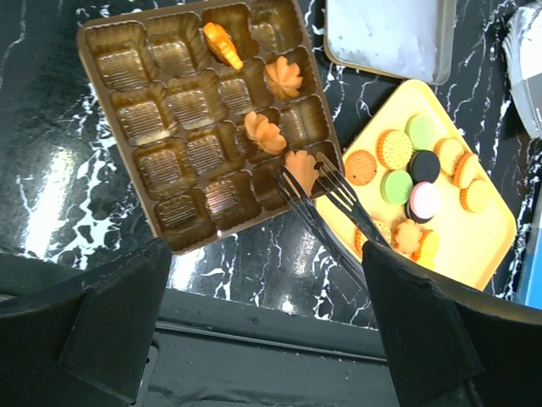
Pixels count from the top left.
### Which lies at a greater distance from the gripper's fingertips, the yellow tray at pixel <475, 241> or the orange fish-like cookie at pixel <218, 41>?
yellow tray

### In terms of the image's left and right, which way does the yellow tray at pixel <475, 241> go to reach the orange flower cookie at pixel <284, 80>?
left

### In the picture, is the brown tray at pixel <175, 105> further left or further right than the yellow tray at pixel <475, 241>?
left

